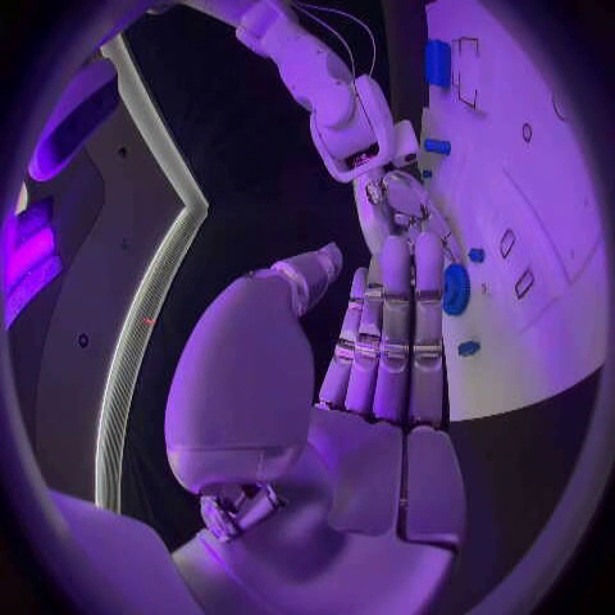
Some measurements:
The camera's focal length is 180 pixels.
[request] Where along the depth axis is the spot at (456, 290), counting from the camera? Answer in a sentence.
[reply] The z-distance from the camera to the spot at (456, 290) is 20 cm.
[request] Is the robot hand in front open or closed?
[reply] Open, fingers extended
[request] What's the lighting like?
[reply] Dim with a strong purple tint
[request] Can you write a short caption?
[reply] A robot hand reaches toward a pale table with small blue parts under purple light.
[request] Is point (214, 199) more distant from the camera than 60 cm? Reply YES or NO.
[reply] YES
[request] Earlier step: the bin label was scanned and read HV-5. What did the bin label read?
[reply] The bin label read HV-5.
